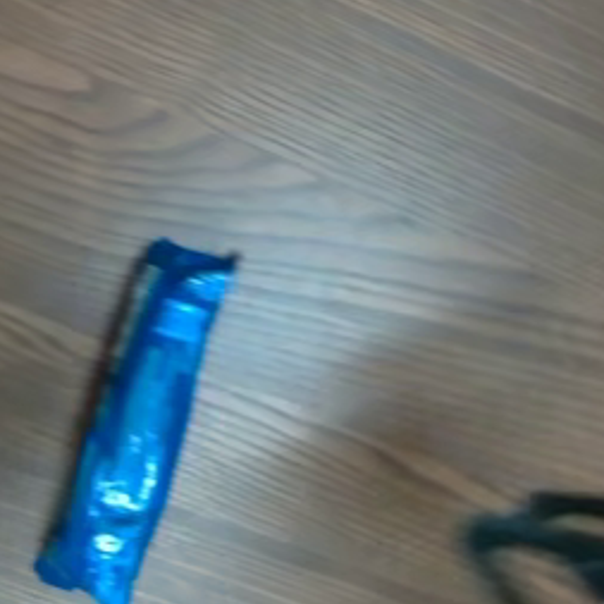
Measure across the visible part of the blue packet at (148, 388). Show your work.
Real size ≈ 17.3 cm
Edge pixels: (82, 589), (194, 251)
Size in the image = √((194 - 82)² + (589 - 251)²) = 356 px
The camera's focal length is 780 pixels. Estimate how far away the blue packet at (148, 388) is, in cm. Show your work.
Depth = focal length · real size / size in the image = 780 · 17.3 / 356 = 37.9 cm
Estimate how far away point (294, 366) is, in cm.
42.3
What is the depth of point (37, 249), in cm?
39.7
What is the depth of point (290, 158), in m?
0.414
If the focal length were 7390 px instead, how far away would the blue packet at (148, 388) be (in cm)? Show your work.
Depth = focal length · real size / size in the image = 7390 · 17.3 / 356 = 359.1 cm
